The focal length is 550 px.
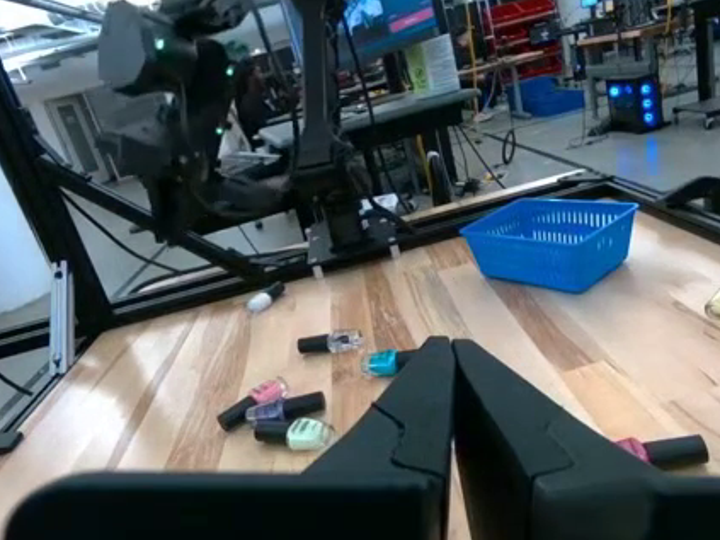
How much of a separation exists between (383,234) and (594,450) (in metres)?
0.70

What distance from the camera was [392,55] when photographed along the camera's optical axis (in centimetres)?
122.1

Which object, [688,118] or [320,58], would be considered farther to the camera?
[688,118]

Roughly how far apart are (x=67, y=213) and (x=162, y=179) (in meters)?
0.24

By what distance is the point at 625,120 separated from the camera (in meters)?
4.63

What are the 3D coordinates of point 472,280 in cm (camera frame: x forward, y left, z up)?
(60.3, -12.5, -1.1)

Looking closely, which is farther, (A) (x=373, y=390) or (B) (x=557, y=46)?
(B) (x=557, y=46)

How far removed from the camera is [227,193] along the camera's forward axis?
554mm

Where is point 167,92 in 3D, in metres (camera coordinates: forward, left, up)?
(0.529, 0.179, 0.167)

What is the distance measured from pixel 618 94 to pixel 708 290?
4834 mm

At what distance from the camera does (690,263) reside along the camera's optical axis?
19.88 inches

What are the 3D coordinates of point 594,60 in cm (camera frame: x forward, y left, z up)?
(479.7, -212.9, 189.6)

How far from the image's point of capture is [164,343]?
67.3 cm

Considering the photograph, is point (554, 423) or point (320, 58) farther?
point (320, 58)

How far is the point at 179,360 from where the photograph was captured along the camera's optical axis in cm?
61.3

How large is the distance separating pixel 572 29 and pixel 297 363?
15.621 ft

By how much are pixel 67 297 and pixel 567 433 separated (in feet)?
2.52

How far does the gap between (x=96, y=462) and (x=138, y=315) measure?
333 mm

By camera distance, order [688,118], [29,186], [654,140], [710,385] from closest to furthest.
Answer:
1. [710,385]
2. [29,186]
3. [654,140]
4. [688,118]

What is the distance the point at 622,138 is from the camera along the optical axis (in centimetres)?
447.3

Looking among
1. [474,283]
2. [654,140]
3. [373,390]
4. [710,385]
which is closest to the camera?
[710,385]

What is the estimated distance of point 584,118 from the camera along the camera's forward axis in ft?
16.84

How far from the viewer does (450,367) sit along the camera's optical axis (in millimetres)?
89
